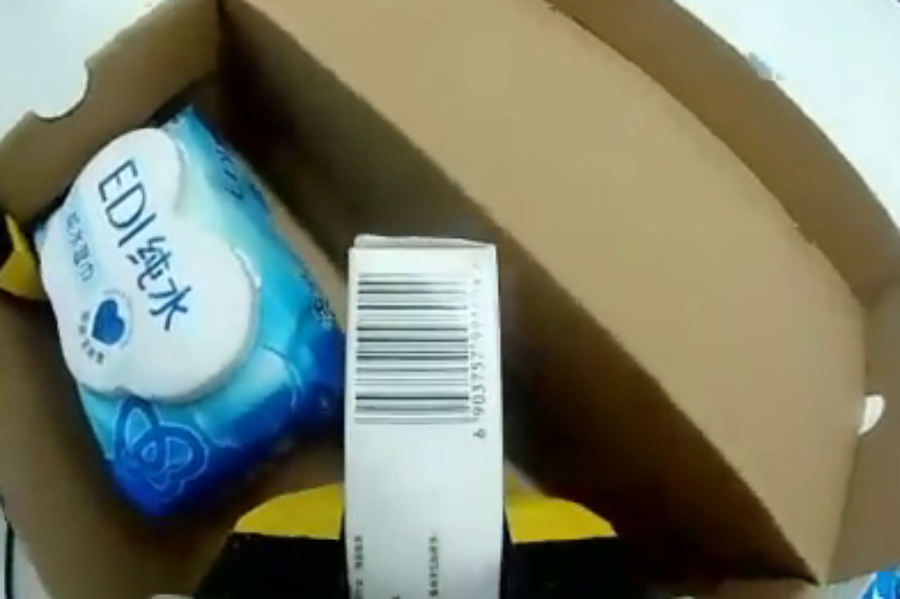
> How wide should I open the fingers to get around the barcode? Answer in a sentence.
Measured across, the barcode comes to 2.1 cm.
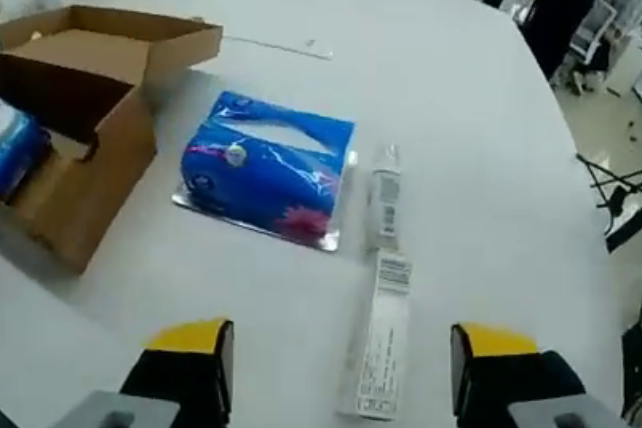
> How wide should I open the fingers to get around the blue tissue pack at (265,184)? Answer in a sentence.
Measured across, the blue tissue pack at (265,184) comes to 12.9 cm.
